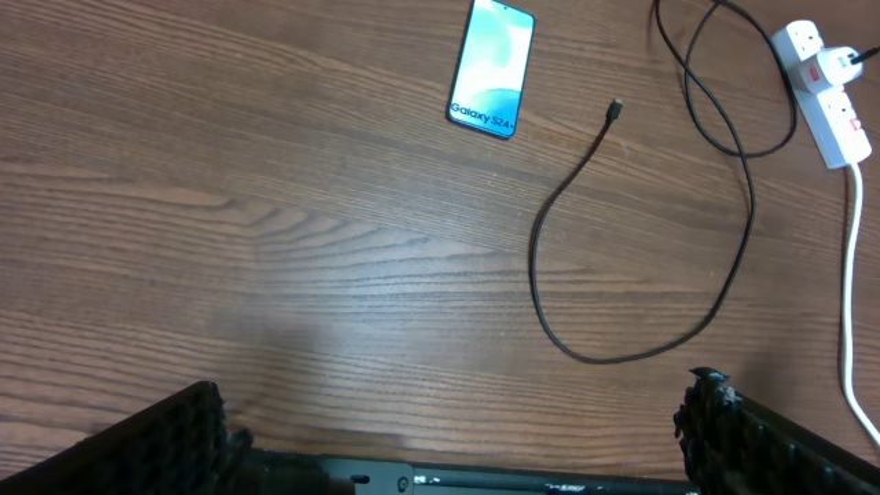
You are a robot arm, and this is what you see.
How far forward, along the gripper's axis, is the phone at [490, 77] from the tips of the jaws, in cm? About 43.7 centimetres.
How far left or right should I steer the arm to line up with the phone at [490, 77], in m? It comes to 0.052 metres to the right.
